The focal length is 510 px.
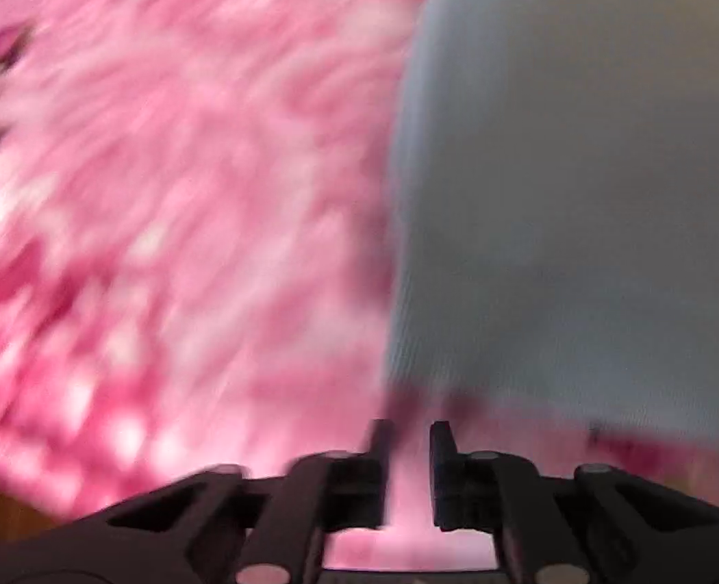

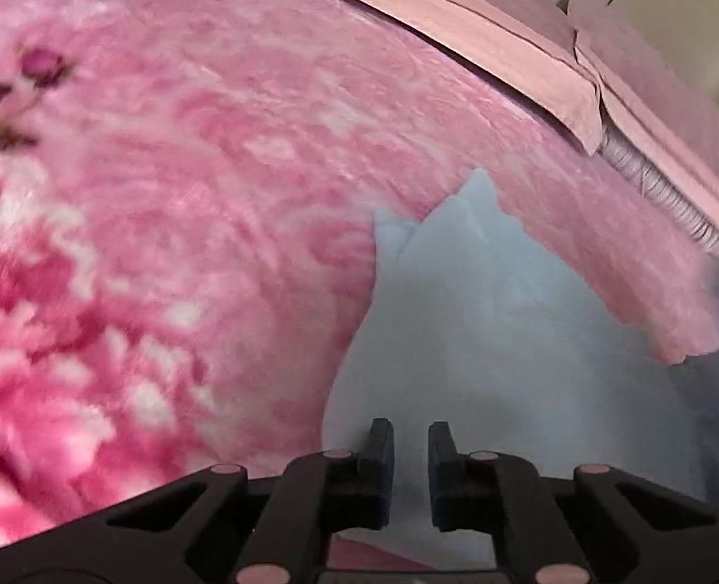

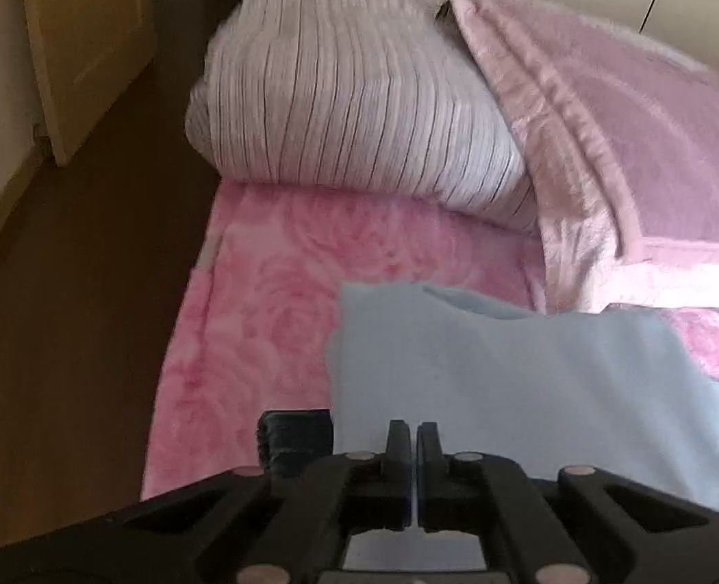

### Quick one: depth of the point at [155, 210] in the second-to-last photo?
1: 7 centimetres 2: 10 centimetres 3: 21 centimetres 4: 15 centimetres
3

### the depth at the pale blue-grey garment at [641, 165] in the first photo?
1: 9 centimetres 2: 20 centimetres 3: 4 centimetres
2

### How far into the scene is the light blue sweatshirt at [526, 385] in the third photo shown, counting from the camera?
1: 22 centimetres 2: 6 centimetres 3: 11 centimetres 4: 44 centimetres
1

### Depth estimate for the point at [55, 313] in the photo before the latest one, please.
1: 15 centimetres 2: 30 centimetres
1

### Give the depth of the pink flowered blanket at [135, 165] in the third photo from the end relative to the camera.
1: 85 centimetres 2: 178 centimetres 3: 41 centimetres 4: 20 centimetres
4

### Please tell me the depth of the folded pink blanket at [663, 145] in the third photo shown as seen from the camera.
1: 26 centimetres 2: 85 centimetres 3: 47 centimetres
3

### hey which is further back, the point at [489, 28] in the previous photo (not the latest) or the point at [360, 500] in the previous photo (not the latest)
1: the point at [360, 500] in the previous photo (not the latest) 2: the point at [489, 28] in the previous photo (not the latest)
2

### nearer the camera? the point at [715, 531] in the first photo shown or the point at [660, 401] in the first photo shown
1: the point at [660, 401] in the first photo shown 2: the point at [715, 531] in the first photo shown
2

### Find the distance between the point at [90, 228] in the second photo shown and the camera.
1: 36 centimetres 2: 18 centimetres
2

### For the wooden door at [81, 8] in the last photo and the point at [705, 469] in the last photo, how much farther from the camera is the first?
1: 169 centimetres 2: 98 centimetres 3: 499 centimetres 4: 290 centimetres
2

